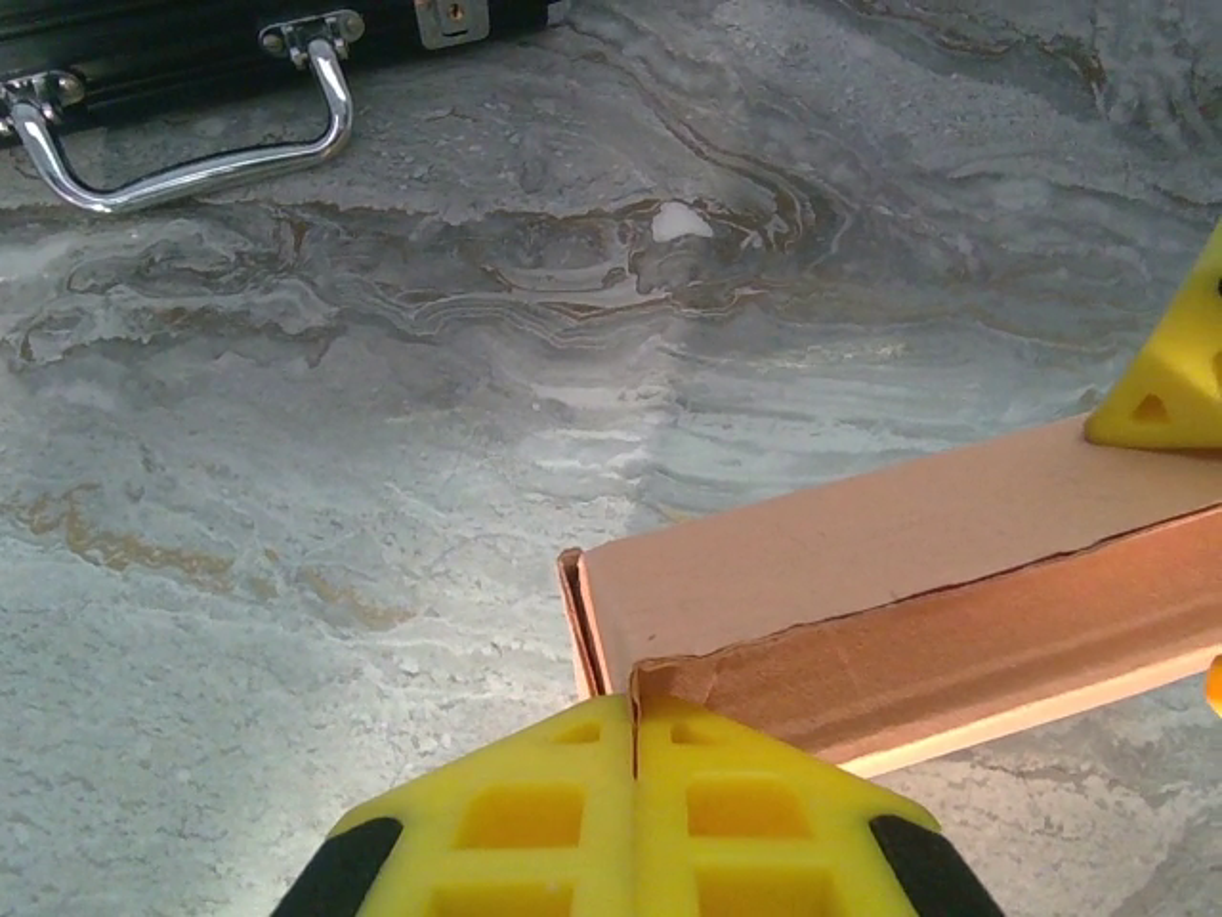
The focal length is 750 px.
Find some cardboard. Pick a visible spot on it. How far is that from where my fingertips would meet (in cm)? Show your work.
Where the fingertips would meet: at (630, 741), depth ≈ 9.3 cm
Cardboard: at (961, 543), depth ≈ 10.5 cm
Ahead = object depth − fingertip depth = 10.5 − 9.3 = 1.2 cm
Right of the fingertips ≈ 4.7 cm
Down from the fingertips ≈ -2.3 cm
Total distance = √(ahead² + right² + down²) = √(1.2² + 4.7² + (-2.3)²) = 5.4 cm
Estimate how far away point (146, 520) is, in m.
0.22
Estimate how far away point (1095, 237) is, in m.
0.28
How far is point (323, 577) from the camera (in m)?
0.21
